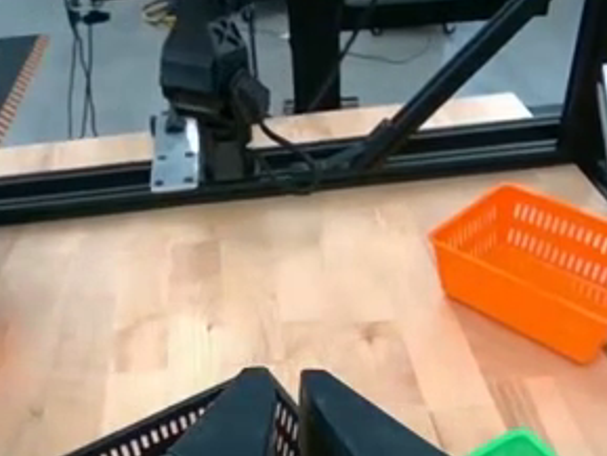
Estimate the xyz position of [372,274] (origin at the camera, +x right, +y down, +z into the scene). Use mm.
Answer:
(60, 42, 618)

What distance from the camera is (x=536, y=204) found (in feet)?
2.02

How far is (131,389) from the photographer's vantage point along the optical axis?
0.51 m

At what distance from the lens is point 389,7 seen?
1064 mm

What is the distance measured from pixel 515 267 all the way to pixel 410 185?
16.2 cm

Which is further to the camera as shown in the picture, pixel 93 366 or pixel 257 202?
pixel 257 202

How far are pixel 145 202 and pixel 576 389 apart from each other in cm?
44.1

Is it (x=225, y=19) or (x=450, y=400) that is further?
(x=225, y=19)

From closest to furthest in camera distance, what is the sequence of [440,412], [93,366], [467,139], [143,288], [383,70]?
[440,412], [93,366], [143,288], [467,139], [383,70]

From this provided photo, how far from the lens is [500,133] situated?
2.596 feet

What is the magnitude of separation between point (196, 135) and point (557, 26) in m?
2.70

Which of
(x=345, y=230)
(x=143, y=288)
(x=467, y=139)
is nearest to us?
(x=143, y=288)

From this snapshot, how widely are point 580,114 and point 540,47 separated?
7.724 ft

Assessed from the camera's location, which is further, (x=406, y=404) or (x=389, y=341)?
(x=389, y=341)

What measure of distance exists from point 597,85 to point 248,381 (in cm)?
70.1

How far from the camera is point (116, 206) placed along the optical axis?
2.329 ft

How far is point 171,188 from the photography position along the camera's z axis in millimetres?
711

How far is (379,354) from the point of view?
0.54 metres

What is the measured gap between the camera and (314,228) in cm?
68.0

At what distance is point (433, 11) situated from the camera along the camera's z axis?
1.07 m

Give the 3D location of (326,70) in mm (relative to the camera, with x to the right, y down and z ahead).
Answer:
(28, -216, 973)

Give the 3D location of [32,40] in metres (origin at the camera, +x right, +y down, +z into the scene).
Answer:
(-1.479, -1.018, 3.645)

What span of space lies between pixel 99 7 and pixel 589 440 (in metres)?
0.98
